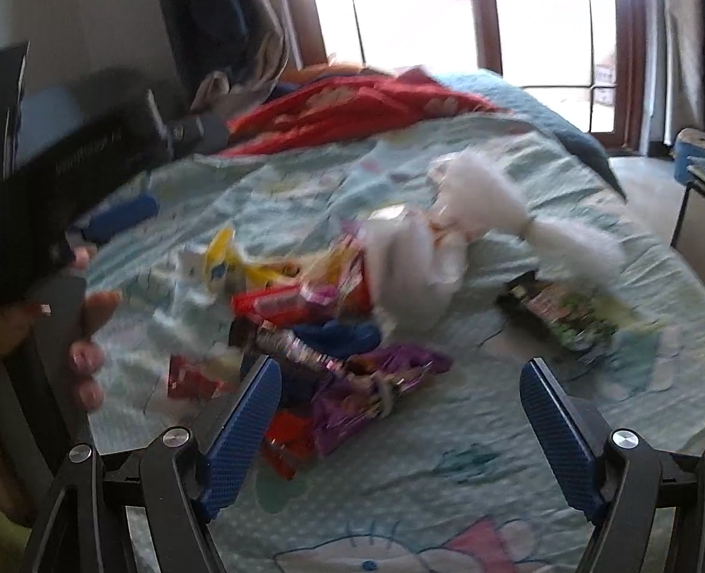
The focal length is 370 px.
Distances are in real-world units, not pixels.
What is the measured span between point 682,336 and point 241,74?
1.376 m

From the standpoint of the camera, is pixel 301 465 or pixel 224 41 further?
pixel 224 41

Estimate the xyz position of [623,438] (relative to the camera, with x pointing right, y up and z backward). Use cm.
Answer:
(6.0, -3.6, -6.2)

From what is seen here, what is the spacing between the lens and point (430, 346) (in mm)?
220

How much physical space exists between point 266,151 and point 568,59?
171.3cm

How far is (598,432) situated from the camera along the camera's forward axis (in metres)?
0.068

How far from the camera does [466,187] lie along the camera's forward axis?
0.237 m

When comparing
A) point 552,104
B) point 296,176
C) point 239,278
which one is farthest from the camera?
point 552,104

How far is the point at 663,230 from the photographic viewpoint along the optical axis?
1036 millimetres

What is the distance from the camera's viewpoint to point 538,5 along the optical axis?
119.2 cm

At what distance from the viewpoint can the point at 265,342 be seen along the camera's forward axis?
0.626ft

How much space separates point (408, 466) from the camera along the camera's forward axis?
0.165 m

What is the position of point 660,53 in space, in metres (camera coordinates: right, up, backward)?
(1.449, 1.131, -1.027)

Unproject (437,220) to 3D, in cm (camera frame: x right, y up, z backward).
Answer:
(5.6, 4.4, -23.9)

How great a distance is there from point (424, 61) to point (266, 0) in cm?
80.0

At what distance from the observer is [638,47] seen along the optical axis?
114.1 centimetres

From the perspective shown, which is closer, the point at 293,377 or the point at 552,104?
the point at 293,377

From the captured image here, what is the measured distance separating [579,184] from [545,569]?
35.1cm

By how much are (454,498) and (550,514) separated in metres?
0.046

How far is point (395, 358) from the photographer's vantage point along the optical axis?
198 millimetres

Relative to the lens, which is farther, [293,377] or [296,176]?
[296,176]

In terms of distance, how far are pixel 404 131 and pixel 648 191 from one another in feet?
4.841

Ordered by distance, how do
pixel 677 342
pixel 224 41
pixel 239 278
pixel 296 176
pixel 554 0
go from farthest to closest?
pixel 554 0, pixel 224 41, pixel 296 176, pixel 239 278, pixel 677 342
